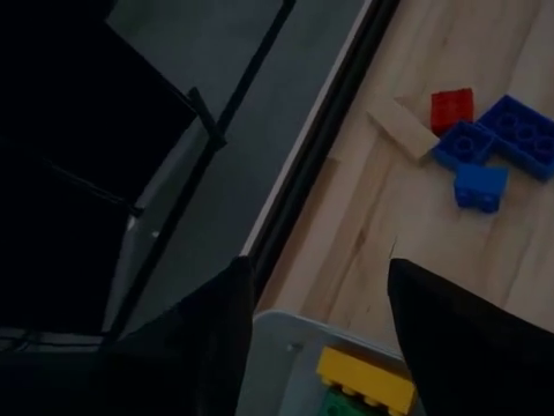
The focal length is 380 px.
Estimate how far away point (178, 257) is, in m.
1.522
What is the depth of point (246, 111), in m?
1.646
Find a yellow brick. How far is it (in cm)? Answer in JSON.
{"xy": [388, 388], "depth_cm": 23.3}
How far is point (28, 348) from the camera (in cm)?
128.4
